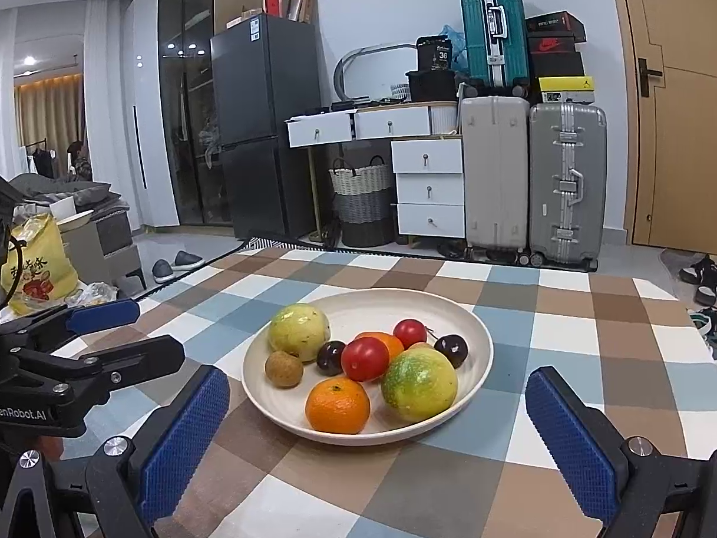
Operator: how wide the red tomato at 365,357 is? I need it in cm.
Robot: It's about 3.4 centimetres across.
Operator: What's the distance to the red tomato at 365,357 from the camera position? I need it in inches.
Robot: Roughly 9.7 inches.
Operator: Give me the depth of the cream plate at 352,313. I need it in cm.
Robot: Its depth is about 39.3 centimetres.
